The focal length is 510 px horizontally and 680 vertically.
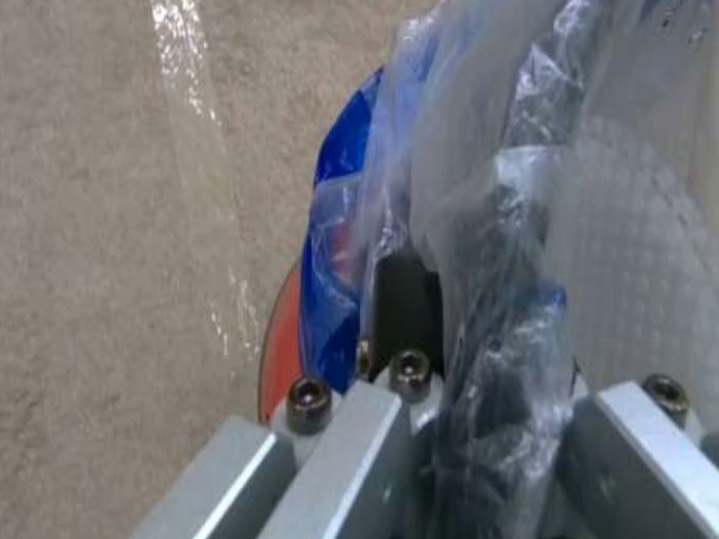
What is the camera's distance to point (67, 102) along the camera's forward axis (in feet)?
1.39

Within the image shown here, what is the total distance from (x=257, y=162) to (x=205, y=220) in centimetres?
6.2

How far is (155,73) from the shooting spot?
455 mm

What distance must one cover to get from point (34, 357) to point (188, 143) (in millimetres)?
168

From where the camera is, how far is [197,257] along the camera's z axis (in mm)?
431

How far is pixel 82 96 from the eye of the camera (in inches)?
16.89

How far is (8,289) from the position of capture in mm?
381

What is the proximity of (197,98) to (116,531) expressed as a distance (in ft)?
0.88

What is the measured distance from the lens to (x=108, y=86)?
43.8 centimetres

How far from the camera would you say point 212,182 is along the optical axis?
451 mm

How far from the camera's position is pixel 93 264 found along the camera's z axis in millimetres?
403

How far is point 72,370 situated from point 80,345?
0.046 feet

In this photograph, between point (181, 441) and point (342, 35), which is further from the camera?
point (342, 35)

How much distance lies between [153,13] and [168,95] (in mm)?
63

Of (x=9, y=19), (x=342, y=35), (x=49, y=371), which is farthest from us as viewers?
(x=342, y=35)

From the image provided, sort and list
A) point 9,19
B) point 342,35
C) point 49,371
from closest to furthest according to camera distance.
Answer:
point 49,371
point 9,19
point 342,35

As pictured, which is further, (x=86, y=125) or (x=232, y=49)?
(x=232, y=49)

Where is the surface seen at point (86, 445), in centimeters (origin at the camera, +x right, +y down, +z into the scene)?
(-18.9, 9.2, 37.5)

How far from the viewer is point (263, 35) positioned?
1.647 ft

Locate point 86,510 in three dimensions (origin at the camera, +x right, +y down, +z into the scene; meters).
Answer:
(-0.185, 0.123, 0.366)

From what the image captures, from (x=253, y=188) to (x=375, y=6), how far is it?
0.733ft

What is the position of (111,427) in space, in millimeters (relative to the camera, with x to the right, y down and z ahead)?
(-176, 84, 383)
